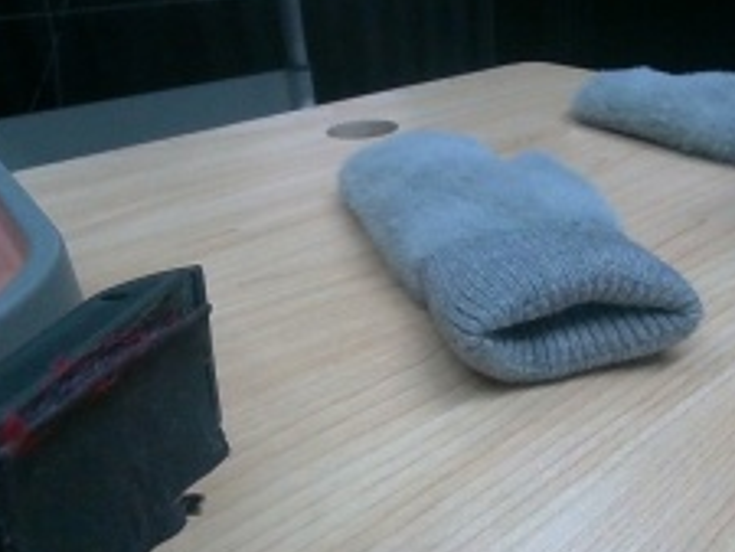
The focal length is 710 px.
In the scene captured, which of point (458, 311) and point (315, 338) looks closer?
point (458, 311)

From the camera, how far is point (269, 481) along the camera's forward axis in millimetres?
195

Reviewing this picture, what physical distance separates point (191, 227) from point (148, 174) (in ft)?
0.334

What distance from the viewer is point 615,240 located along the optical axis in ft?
0.733

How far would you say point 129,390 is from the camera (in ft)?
0.247

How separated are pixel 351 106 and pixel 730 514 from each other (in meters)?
0.456

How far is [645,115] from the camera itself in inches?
16.21

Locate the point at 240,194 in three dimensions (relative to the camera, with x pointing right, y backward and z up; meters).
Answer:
(-0.068, -0.404, 0.045)

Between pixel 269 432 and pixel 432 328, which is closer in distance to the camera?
pixel 269 432

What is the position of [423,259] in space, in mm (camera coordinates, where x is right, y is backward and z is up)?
(20, -252, 6)

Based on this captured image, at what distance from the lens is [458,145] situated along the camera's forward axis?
1.139 feet

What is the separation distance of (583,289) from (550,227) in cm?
3.6

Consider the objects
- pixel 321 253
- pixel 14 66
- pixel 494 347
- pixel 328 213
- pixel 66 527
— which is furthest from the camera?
pixel 14 66

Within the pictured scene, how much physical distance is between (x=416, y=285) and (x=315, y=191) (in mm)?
156

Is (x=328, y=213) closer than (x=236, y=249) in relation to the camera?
No

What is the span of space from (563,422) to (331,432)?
0.220ft

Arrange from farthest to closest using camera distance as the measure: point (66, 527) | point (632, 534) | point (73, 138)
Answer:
point (73, 138) > point (632, 534) > point (66, 527)

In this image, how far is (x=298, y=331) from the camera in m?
0.264

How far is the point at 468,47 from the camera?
1500 mm

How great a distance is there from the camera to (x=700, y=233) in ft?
0.981

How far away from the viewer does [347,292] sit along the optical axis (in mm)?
288

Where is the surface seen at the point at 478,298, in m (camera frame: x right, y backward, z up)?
(0.034, -0.211, -0.007)

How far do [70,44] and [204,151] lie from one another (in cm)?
107.7
